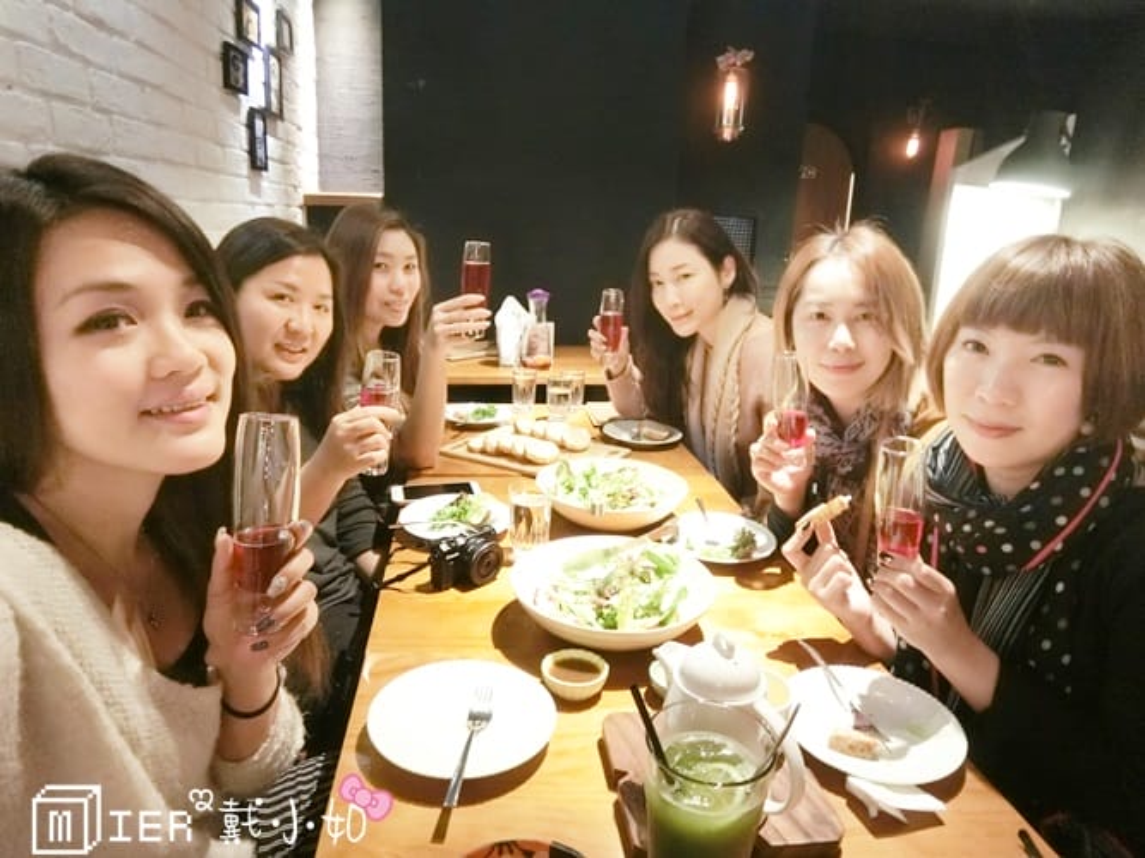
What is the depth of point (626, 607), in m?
0.914
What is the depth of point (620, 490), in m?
1.248
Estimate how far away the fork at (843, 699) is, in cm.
80.4
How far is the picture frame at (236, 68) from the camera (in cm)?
207.3
